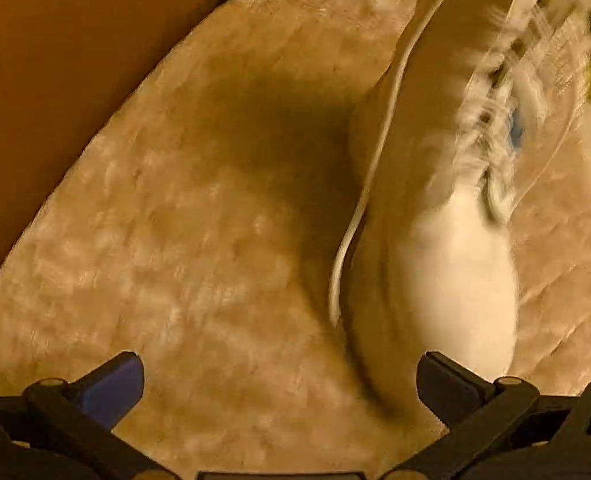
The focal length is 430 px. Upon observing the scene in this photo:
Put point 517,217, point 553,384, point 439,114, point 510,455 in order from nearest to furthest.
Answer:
point 510,455 < point 439,114 < point 553,384 < point 517,217

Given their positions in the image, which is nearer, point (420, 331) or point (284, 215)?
point (420, 331)

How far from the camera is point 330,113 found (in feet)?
1.231

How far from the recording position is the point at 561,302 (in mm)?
300

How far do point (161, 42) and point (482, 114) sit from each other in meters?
0.333

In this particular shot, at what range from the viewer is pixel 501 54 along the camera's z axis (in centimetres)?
18.4

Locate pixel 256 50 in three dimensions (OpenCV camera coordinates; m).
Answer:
(-0.040, -0.200, 0.420)

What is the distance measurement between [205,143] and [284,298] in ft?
0.482

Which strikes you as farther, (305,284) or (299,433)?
(305,284)

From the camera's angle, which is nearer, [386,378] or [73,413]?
[73,413]

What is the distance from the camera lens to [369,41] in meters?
0.480

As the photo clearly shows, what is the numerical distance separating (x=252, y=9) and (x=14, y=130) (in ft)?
1.101

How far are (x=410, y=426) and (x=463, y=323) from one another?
73 mm

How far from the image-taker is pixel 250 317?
25.8 cm

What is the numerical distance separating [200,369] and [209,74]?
27.9 cm

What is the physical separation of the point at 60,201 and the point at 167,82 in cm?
15.8

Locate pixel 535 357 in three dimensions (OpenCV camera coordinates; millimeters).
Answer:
(174, 84, 269)

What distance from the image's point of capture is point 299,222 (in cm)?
30.3

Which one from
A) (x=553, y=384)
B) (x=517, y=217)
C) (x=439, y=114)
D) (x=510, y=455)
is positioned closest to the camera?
(x=510, y=455)

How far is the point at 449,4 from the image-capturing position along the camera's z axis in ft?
0.590

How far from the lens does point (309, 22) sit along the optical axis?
18.82 inches

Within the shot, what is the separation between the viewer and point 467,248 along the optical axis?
8.41 inches

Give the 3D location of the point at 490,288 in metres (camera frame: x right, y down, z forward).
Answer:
(0.106, 0.026, 0.214)
